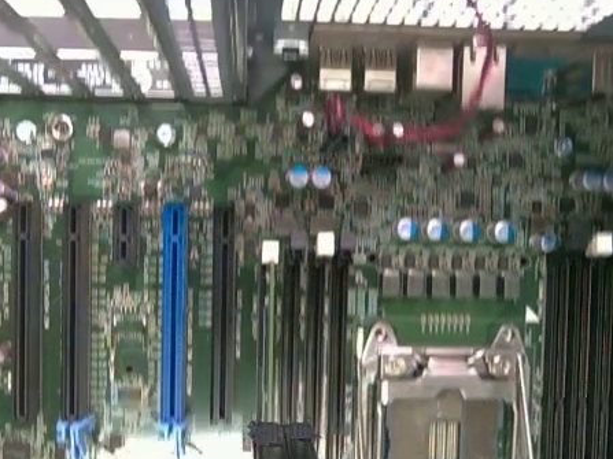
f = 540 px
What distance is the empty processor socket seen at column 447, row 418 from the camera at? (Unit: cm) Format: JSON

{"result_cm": 23.1}

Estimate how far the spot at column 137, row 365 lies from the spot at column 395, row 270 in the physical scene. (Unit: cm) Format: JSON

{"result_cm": 11.6}

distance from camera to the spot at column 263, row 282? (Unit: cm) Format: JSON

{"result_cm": 22.7}

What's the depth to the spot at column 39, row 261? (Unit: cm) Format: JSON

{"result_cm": 21.5}

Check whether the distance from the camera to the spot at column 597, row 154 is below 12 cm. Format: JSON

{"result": false}

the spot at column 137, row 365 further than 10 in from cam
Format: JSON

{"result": false}

